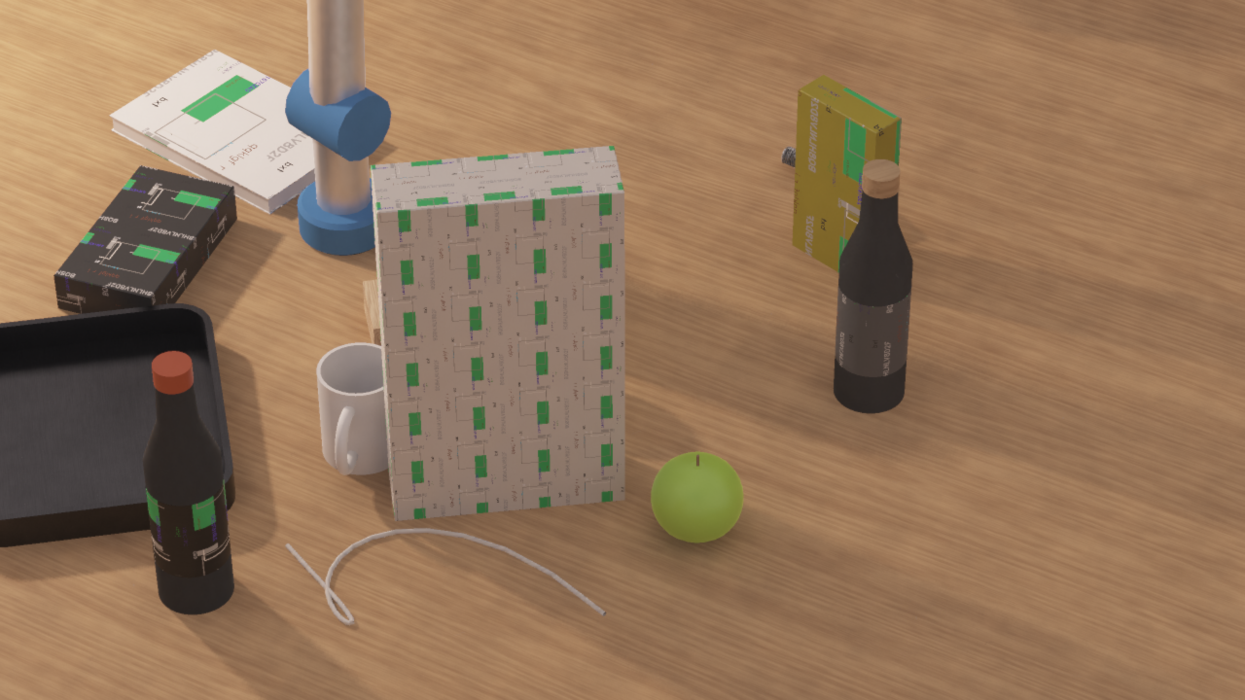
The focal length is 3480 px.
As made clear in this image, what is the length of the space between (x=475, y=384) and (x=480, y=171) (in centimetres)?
18.2

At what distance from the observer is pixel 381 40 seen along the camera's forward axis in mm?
3330

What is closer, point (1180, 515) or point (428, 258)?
point (428, 258)

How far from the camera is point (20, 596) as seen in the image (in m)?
2.737

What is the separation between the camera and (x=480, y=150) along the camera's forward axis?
125.70 inches

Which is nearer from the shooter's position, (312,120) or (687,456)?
(687,456)

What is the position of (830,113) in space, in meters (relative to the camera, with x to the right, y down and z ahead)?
(0.177, -0.201, 2.957)

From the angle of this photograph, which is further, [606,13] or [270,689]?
[606,13]

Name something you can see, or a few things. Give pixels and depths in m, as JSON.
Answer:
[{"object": "box", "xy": [835, 163], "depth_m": 2.983}]

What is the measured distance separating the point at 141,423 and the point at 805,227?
0.608 metres

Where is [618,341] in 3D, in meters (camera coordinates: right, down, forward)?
(-0.003, -0.006, 2.715)

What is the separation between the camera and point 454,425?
2.747 metres

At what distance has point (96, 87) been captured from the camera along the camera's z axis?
3.270 meters

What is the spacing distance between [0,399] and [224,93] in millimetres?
448

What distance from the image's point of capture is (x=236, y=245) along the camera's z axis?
3083mm

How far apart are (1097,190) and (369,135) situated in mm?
664

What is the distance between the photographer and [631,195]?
313.9 centimetres

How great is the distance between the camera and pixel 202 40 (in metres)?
3.330
